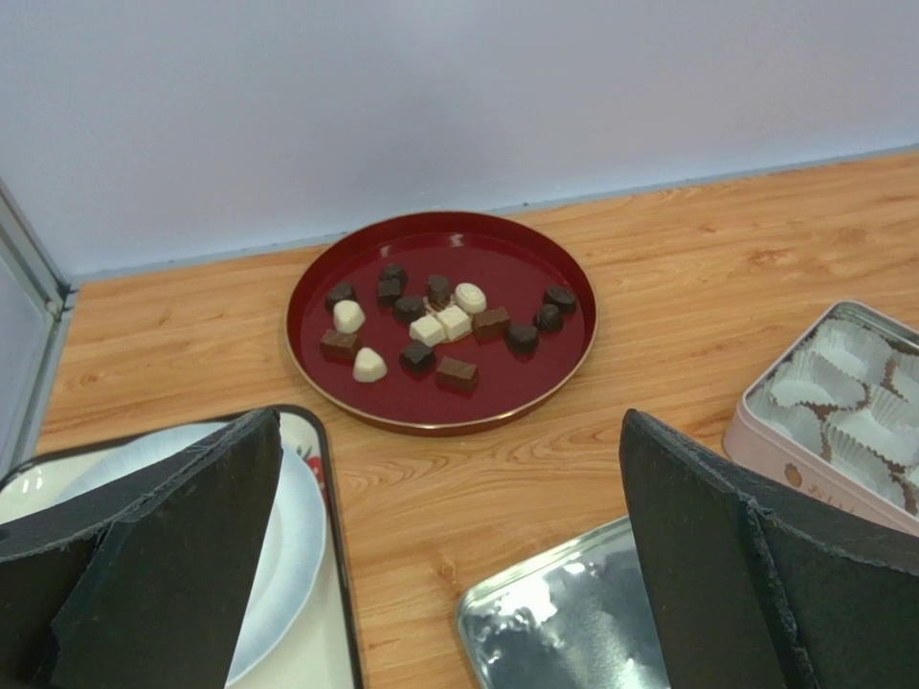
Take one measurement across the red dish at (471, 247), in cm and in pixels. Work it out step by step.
Real span ≈ 29.8 cm
Opposite edges: (286, 323), (596, 323)
Span in pixels = 596 − 286 = 310 px
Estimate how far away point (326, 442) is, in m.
0.510
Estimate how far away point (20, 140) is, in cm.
59.9
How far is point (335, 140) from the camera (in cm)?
66.7
